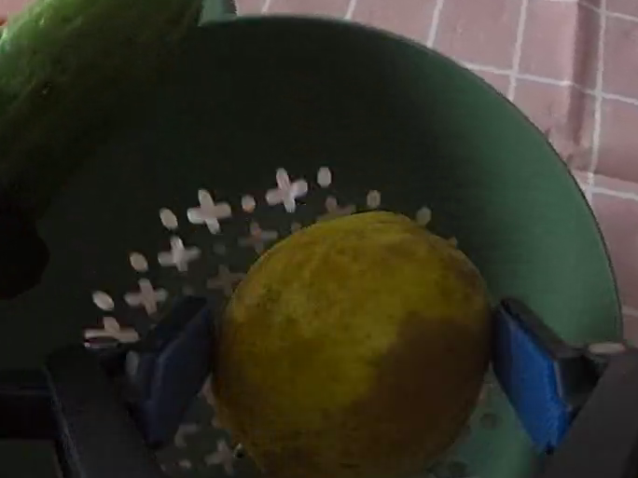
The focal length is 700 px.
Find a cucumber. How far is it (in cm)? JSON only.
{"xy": [38, 98], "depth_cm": 12.6}
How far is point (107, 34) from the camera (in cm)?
13.2
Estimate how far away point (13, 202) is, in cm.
12.9
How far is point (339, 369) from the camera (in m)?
0.12
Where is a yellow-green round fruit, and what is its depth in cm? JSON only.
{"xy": [355, 349], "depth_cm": 12.1}
